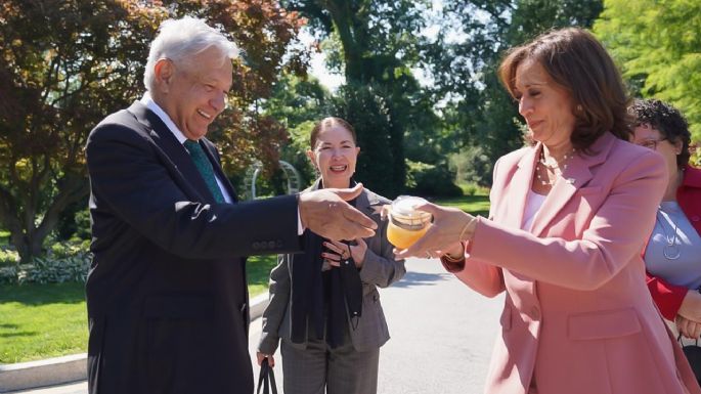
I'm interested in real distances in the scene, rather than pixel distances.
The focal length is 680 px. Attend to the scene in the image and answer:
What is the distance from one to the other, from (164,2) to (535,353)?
44.8 ft

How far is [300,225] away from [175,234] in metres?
0.38

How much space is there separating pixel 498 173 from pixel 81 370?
500 centimetres

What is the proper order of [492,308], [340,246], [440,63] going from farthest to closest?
[440,63]
[492,308]
[340,246]

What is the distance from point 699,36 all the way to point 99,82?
38.3 feet

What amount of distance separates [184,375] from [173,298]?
0.83 feet

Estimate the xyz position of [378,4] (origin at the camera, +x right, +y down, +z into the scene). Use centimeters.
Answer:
(152, -1058, 3712)

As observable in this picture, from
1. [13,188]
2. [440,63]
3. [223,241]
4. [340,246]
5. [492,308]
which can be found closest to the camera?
[223,241]

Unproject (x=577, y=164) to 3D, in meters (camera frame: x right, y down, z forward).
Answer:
(0.81, -0.12, 2.42)

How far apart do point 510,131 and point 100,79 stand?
22.5 metres

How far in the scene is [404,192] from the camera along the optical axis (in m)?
34.0

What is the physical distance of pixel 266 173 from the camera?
16422 mm

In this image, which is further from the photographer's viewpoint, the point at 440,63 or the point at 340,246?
the point at 440,63

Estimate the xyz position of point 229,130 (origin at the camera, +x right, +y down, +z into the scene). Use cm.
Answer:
(-266, -147, 1488)

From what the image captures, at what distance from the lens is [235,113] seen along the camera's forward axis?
14.8m

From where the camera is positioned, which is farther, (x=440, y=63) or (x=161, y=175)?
(x=440, y=63)

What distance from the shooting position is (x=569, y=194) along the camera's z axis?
2.35 metres

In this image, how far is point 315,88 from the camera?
42.7 metres

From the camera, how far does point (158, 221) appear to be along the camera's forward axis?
2.02 m

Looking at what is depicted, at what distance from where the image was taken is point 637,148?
2328 mm

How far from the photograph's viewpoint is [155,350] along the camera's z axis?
7.10 feet

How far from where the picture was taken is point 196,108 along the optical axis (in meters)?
2.46

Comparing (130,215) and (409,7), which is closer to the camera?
(130,215)
